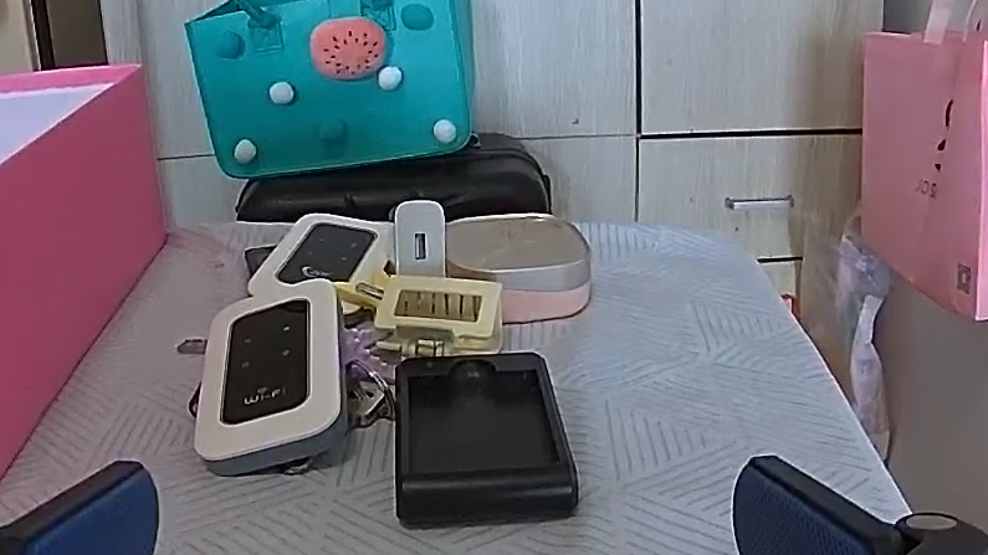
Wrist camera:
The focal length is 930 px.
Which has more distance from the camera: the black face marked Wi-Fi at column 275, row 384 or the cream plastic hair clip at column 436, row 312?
Farther: the cream plastic hair clip

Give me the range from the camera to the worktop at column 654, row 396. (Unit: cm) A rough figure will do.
The depth is 38 cm.

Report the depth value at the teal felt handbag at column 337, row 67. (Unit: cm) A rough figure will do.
Close to 99 cm.

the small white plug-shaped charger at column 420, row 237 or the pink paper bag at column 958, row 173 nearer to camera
The small white plug-shaped charger, by the look of it.

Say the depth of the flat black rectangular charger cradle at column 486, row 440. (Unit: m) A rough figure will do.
Roughly 0.33 m.

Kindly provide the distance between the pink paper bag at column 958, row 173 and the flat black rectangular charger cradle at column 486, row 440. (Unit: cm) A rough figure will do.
Looks like 70 cm.

